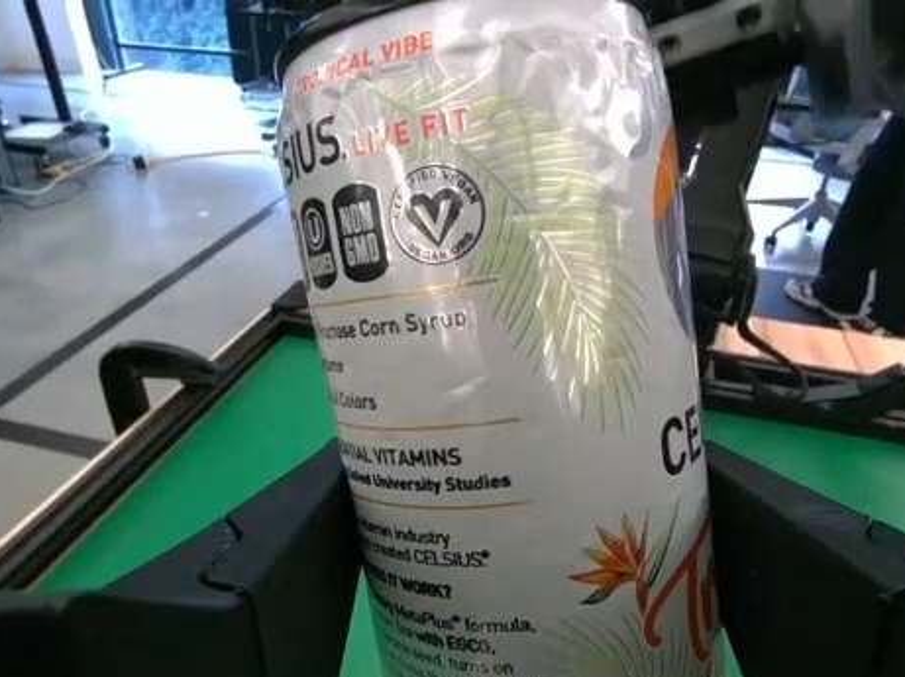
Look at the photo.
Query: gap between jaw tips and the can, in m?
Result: around 0.040 m
